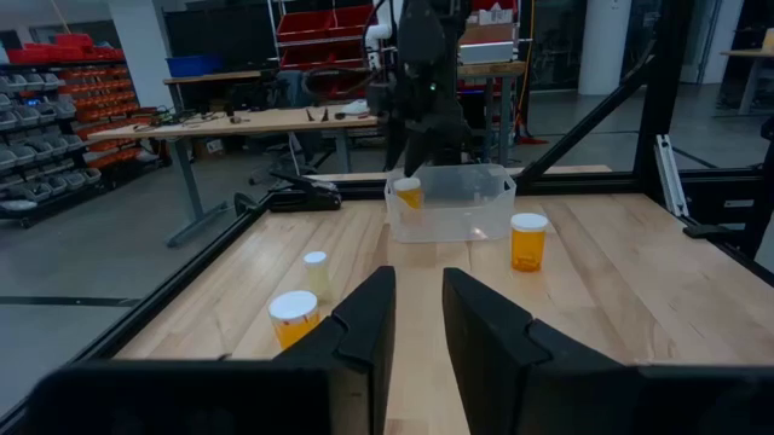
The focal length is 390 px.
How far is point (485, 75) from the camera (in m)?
2.087
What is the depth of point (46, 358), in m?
1.675
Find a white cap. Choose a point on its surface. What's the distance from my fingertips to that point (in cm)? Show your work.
Where the fingertips would meet: pixel (426, 289), depth: about 11.0 cm
White cap: pixel (527, 222), depth: about 49.7 cm
Ahead = object depth - fingertip depth = 49.7 - 11.0 = 38.7 cm
Right of the fingertips: about 16.5 cm
Down from the fingertips: about -1.7 cm
Distance = sqrt(ahead^2 + right^2 + down^2) = sqrt(38.7^2 + 16.5^2 + (-1.7)^2) = 42.1 cm
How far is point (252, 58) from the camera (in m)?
4.105
